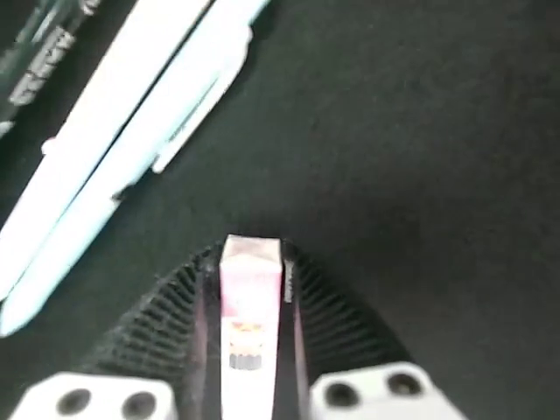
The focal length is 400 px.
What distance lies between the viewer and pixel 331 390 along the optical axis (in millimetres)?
78

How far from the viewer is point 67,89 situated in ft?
0.376

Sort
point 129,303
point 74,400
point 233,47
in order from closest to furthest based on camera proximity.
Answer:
point 74,400 → point 233,47 → point 129,303

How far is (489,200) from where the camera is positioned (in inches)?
4.92

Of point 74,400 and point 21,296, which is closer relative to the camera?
point 74,400

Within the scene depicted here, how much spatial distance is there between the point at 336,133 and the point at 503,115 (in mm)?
48

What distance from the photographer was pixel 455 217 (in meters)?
0.128

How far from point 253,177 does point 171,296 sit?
43 mm

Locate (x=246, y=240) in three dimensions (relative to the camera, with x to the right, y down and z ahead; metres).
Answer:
(-0.009, 0.011, 0.128)

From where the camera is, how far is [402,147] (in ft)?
0.391

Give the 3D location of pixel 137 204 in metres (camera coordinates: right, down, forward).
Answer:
(-0.045, 0.000, 0.130)

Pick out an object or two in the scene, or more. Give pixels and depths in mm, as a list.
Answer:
- small white-and-pink block [249,315]: 123 mm

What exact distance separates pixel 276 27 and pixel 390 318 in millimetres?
105

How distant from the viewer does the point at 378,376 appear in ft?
0.262

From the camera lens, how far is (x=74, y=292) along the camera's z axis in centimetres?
14.5

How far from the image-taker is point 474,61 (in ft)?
0.357
